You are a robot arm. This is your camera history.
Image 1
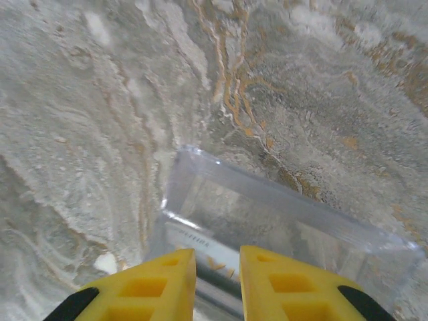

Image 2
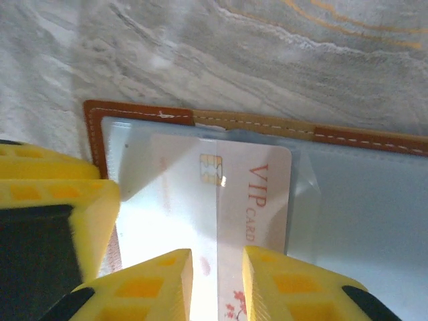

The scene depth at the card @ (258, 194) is 8.8 cm.
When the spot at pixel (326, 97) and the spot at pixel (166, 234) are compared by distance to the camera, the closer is the spot at pixel (326, 97).
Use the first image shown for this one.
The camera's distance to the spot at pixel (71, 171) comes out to 20.2 cm.
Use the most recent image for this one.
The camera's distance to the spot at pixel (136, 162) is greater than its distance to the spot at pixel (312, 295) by 4.7 cm.
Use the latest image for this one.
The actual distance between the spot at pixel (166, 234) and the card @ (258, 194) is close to 4.8 cm.
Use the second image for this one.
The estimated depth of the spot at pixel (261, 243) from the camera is 9.4 cm.
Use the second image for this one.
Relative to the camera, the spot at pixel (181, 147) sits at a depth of 9.6 cm.
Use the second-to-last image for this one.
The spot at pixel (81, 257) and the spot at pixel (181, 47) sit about 17.4 cm from each other.
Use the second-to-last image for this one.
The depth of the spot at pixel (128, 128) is 19.1 cm.
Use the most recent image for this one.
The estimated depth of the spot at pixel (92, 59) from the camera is 11.3 cm.
